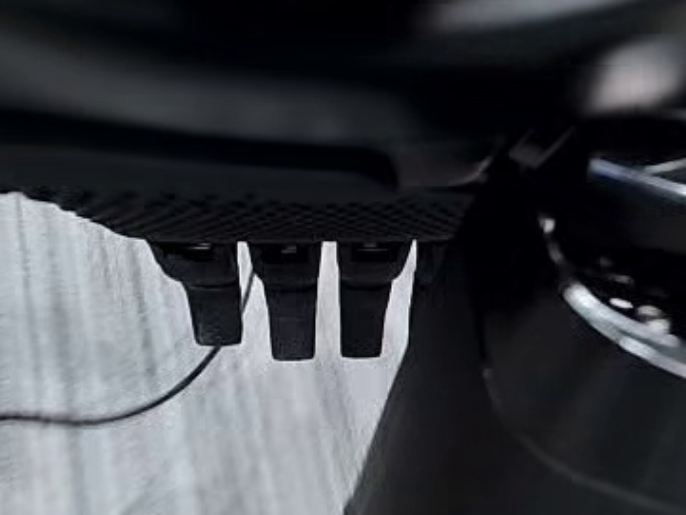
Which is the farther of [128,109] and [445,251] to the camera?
[445,251]

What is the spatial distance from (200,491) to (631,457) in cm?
63.7

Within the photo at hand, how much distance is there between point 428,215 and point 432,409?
0.084 ft

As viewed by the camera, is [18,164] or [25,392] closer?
[18,164]

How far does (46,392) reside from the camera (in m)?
0.622

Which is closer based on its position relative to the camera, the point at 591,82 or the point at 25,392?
the point at 591,82

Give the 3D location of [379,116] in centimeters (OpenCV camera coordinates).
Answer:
(0.4, -1.4, 6.1)

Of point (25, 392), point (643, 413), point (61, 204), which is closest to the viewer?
point (643, 413)

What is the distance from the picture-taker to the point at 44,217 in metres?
0.697

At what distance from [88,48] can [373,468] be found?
6.7cm

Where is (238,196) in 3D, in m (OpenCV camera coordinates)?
(-0.013, -0.008, 0.074)

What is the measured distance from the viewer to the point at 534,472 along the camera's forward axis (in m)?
0.060

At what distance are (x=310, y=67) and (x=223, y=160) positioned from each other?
15mm

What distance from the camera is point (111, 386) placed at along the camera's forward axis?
0.637m

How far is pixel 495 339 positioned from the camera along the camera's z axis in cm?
6.2

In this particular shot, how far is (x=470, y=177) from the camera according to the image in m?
0.067

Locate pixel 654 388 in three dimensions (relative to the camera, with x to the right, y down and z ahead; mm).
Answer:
(29, 12, 53)

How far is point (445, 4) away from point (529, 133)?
1.6cm

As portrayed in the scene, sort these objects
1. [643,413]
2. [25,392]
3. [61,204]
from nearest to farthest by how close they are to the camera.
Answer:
[643,413] → [61,204] → [25,392]

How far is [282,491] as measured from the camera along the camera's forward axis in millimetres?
633

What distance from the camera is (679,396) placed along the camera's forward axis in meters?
0.052

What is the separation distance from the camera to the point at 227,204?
76 mm
